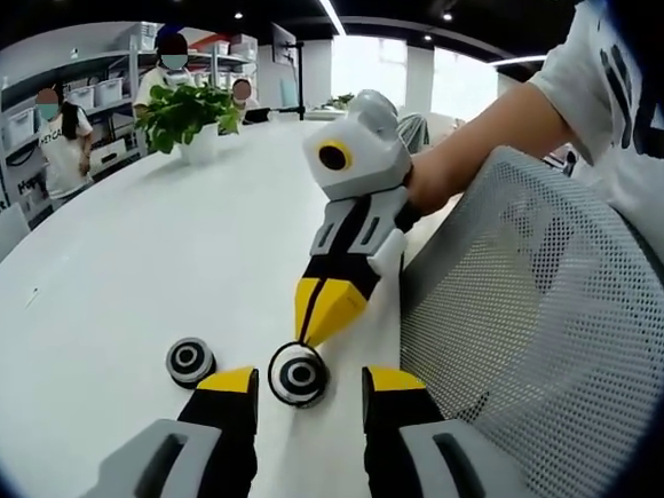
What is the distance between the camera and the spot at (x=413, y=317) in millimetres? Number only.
253
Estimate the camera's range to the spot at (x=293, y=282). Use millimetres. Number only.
260
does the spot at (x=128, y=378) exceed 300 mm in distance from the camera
no
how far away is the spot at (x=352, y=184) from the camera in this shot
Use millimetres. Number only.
193
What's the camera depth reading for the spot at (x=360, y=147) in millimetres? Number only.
165
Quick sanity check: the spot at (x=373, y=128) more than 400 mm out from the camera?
no
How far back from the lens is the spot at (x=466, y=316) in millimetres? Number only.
187
